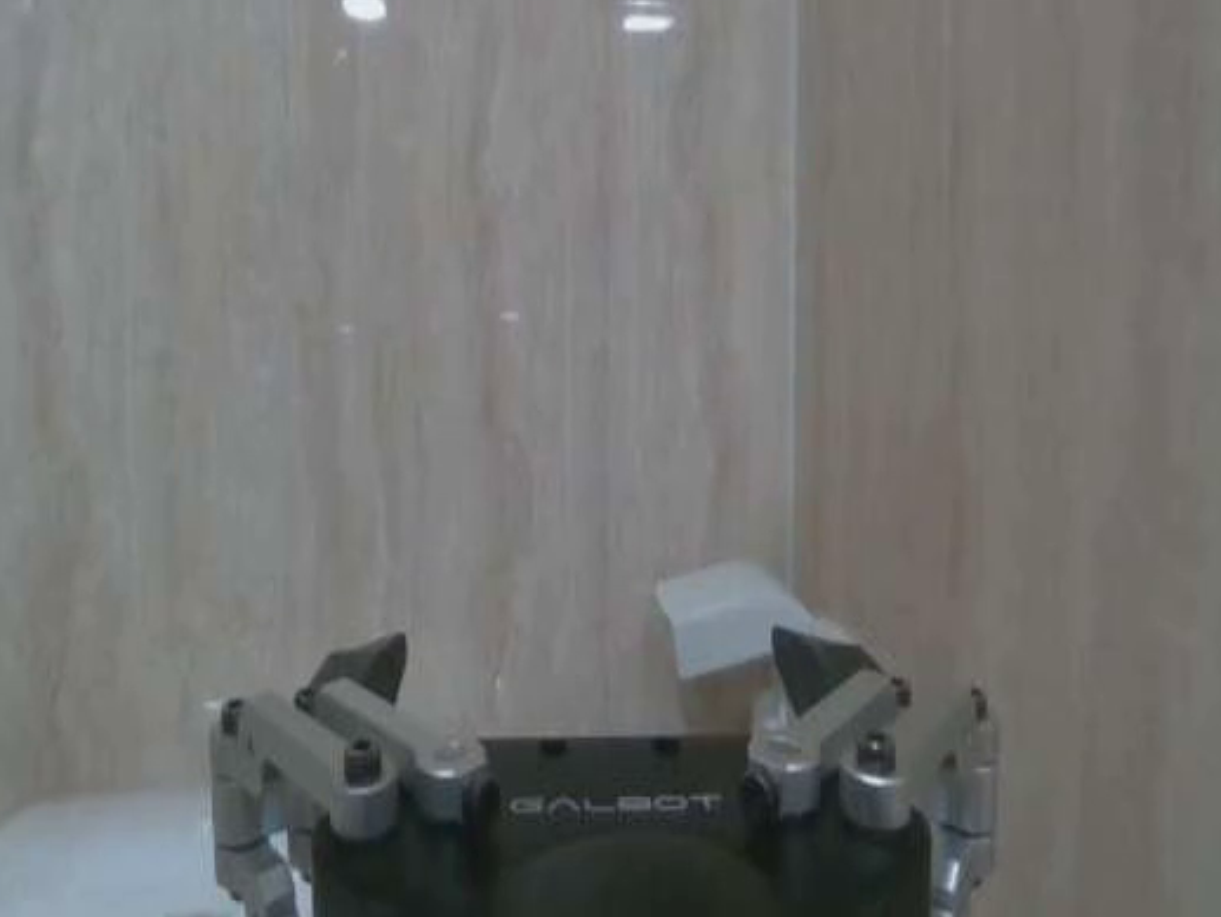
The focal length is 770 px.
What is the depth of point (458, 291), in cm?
70.8
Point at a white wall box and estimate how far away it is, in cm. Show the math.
Position in the image: (727, 614)
Endpoints: (731, 561), (760, 661)
Size in the image = √((760 - 731)² + (661 - 561)²) = 104 px
Real size ≈ 8.9 cm
Distance = focal length × real size / size in the image = 770 × 8.9 / 104 = 65.9 cm
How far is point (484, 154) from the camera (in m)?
0.708
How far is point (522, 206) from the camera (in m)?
0.712
